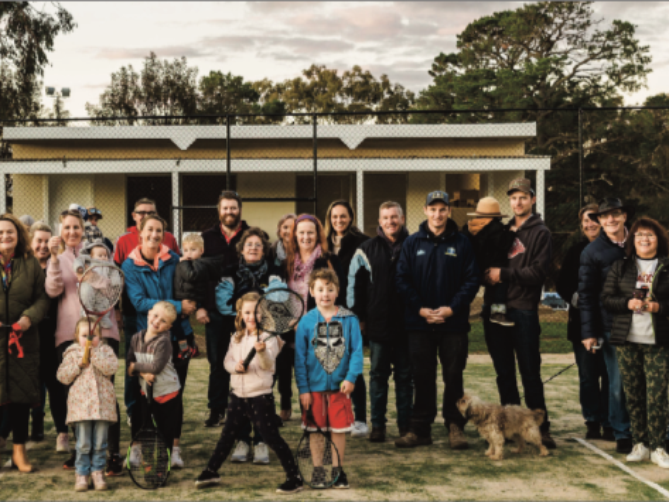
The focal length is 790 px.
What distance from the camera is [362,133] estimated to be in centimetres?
2185

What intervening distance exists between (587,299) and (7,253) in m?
4.23

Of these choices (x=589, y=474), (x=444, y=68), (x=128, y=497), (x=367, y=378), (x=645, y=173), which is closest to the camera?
(x=128, y=497)

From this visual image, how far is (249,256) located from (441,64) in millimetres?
33059

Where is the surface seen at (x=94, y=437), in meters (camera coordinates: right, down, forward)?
(-1.56, 1.21, 4.97)

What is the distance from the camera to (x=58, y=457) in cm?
566

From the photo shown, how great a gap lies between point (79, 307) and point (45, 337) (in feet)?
1.45

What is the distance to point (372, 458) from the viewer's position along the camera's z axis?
5.89 m

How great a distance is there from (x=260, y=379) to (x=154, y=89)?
136 ft

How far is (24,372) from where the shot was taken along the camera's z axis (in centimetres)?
512

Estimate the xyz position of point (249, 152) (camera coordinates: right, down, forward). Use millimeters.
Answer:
(-2429, -2829, 22370)

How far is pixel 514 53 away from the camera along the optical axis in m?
34.4

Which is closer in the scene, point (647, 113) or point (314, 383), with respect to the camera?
point (314, 383)

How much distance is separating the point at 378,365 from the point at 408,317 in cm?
49

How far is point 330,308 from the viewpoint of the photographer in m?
5.22

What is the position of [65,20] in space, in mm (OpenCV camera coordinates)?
(-6191, -5335, 17609)

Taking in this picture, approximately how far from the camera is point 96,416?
476cm

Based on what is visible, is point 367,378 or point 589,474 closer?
point 589,474

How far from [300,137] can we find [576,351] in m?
16.0

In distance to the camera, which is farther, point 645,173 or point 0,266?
point 645,173

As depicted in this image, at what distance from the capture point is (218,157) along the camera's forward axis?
21.7 m

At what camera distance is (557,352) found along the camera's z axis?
12716 millimetres

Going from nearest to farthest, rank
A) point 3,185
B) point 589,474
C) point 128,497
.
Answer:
point 128,497 → point 589,474 → point 3,185
